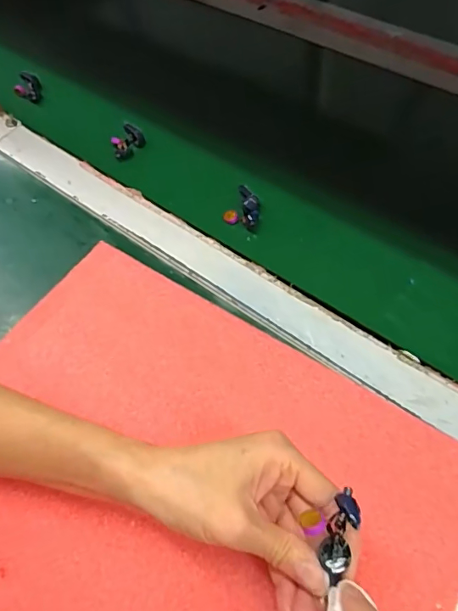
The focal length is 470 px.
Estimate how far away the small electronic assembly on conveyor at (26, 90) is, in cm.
53.6
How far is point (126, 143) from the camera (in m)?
0.465
